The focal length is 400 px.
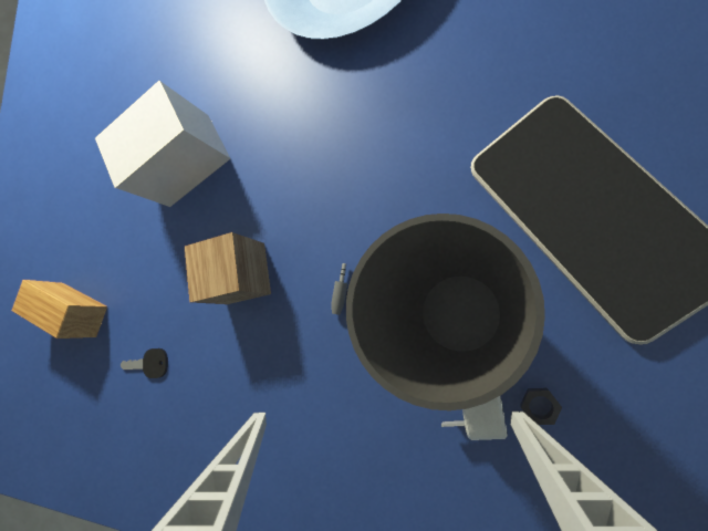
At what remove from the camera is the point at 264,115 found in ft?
1.117

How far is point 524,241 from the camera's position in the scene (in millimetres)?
259

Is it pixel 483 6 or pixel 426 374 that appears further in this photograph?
pixel 483 6

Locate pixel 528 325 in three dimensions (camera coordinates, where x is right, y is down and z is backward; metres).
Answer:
(0.070, 0.024, -0.161)

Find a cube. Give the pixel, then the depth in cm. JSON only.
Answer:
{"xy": [227, 270], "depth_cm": 28.2}

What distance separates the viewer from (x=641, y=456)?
224mm

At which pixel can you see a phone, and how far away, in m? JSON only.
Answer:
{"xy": [600, 219], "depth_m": 0.239}

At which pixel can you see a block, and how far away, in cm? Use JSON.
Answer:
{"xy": [162, 146], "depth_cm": 29.9}

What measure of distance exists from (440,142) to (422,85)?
0.048 metres

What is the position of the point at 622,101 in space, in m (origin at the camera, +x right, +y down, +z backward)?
(0.168, -0.103, -0.251)

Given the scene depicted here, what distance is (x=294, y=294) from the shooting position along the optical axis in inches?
12.18

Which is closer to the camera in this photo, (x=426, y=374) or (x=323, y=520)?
(x=426, y=374)

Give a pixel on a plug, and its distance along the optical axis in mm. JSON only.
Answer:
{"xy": [483, 422], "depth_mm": 231}

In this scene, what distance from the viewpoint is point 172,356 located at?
13.41 inches

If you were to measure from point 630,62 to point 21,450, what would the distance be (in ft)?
1.954

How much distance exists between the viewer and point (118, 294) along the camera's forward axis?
1.212 ft

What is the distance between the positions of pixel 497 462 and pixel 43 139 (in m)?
0.531

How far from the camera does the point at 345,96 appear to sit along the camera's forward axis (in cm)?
31.7

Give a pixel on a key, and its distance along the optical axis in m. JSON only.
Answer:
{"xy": [149, 363], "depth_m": 0.344}

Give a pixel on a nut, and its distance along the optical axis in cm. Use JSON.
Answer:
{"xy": [543, 418], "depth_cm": 23.5}

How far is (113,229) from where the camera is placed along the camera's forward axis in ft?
1.255

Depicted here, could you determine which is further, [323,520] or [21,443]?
[21,443]

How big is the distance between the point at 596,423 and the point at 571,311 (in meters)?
0.065
